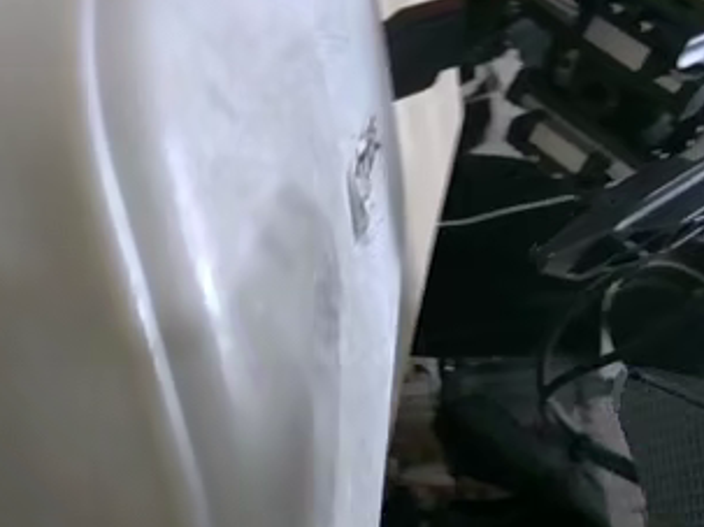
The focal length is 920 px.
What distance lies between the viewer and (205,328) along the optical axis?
0.067 m

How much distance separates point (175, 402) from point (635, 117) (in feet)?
0.724

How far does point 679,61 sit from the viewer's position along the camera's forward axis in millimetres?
249

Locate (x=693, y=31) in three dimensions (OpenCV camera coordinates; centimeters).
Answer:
(8.7, -5.9, 25.1)

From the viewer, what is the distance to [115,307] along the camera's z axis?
0.193 feet

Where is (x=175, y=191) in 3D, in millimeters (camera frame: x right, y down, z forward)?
(-12, -5, 63)

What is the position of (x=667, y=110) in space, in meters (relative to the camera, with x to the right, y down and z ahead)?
(0.081, -0.039, 0.252)

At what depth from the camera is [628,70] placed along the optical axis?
0.258m

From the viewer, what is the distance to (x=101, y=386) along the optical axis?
0.200 feet

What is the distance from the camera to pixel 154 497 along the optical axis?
0.211ft

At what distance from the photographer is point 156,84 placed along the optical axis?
6.4cm

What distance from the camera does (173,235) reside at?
0.063 m

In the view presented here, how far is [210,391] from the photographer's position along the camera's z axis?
0.068m
